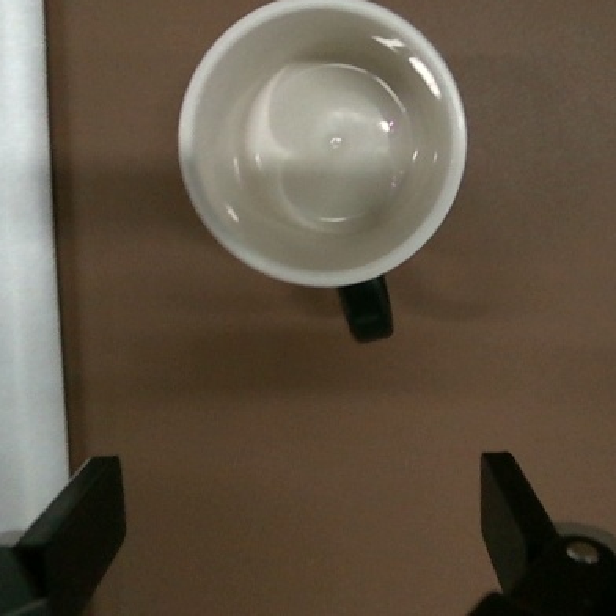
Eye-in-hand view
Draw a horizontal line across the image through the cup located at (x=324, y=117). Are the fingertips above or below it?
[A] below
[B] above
A
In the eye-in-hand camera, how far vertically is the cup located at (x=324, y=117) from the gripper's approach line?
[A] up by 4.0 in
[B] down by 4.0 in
A
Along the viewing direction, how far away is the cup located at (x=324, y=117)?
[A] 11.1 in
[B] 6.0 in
A
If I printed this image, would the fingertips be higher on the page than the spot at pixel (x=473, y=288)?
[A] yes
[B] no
B
